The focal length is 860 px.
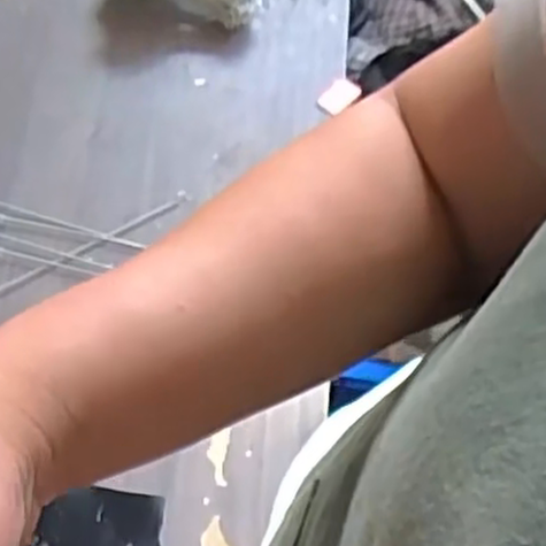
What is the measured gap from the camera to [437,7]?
99.5cm

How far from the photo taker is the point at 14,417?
0.227 meters

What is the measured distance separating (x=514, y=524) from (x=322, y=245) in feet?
0.509

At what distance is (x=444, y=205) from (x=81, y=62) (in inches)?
19.31

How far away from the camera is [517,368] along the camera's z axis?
0.174 metres

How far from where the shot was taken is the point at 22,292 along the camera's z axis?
2.029 ft

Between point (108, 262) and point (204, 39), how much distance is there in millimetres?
229

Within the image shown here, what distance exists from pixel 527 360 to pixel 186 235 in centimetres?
14.7

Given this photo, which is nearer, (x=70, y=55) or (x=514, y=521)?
(x=514, y=521)

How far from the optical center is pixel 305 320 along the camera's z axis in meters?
0.302

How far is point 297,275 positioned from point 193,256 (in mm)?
35

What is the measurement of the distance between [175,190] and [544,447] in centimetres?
53.6

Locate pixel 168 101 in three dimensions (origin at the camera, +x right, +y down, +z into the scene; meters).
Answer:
(-0.086, -0.138, 0.707)

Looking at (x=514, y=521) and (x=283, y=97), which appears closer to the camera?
(x=514, y=521)

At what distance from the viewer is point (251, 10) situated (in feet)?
2.470

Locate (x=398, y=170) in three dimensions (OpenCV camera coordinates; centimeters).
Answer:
(4.3, -3.5, 31.3)

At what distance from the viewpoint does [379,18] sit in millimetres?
1015

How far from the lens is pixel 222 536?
21.96 inches

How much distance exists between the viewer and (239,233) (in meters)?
0.291

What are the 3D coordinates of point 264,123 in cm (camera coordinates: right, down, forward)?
(-0.8, -12.0, 71.8)
